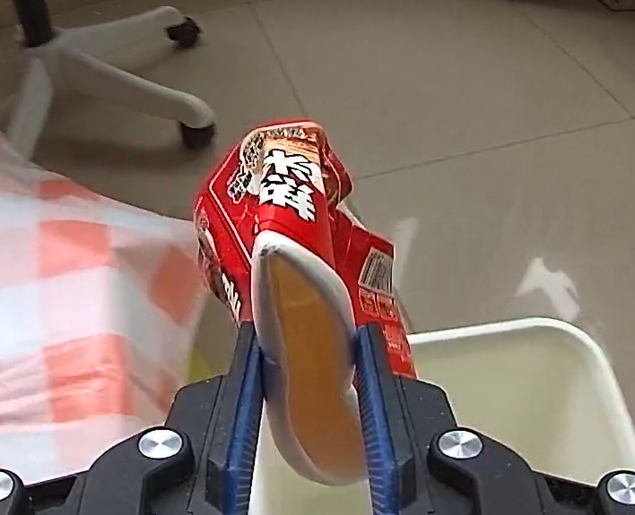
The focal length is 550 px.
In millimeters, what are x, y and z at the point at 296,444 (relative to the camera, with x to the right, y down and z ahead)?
(-5, 45, 127)

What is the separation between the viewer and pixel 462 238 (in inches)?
28.53

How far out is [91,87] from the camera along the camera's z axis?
757 mm

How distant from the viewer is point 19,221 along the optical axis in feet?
1.269

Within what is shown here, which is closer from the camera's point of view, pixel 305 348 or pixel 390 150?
pixel 305 348

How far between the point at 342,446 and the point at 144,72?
96.8cm

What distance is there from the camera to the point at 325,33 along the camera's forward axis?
40.83 inches

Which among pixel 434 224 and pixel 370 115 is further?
pixel 370 115

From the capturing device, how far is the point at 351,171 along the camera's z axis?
79.9cm

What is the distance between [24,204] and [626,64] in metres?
1.158

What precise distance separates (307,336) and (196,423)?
0.033 metres

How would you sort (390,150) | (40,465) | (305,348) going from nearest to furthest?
(305,348), (40,465), (390,150)

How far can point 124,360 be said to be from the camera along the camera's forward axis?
0.331m

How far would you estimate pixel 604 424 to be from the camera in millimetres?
302

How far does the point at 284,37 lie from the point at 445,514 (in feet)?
3.499

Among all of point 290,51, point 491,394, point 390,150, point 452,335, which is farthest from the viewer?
point 290,51

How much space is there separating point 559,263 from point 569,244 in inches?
1.59

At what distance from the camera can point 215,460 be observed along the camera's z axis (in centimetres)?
8.1

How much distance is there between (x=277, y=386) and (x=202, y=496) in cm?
4.5

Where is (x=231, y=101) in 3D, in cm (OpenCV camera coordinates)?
(-14.4, -26.1, 89.6)

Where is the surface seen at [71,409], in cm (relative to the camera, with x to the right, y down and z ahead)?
(-14.6, 9.4, 29.9)

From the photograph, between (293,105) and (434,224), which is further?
(293,105)

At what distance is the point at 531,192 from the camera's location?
77.7cm
